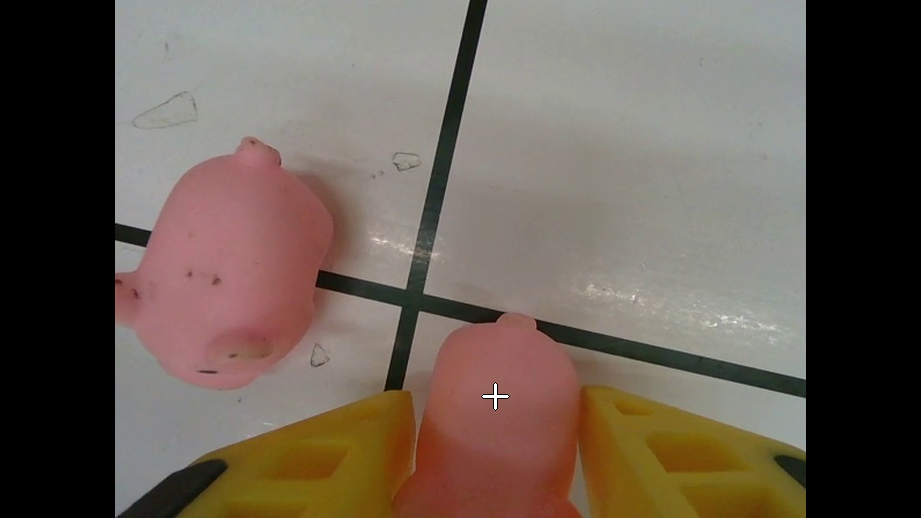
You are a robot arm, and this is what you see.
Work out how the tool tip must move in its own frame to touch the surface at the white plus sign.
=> 0.000m to the left, 0.014m up and 0.009m back
